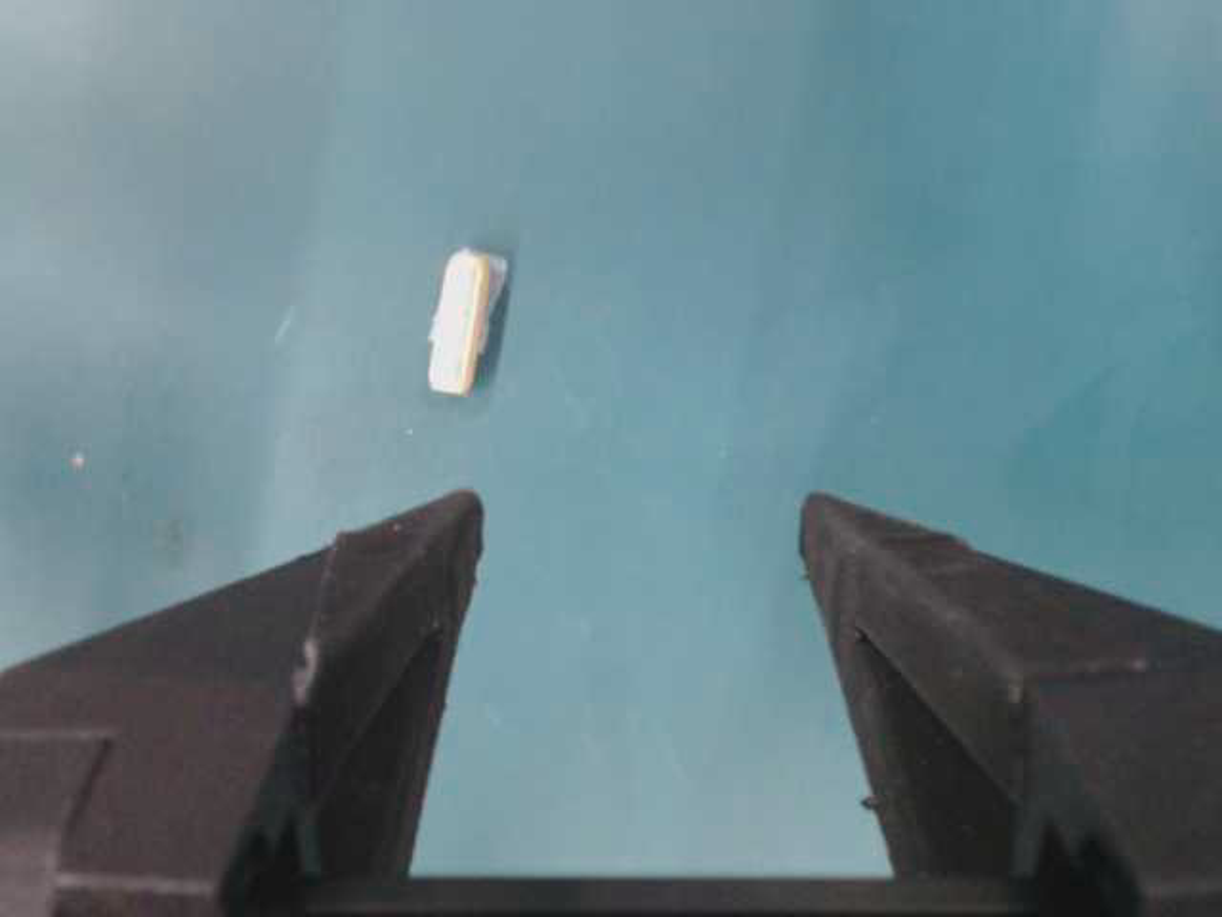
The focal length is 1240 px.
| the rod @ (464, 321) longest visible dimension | 25 mm. |
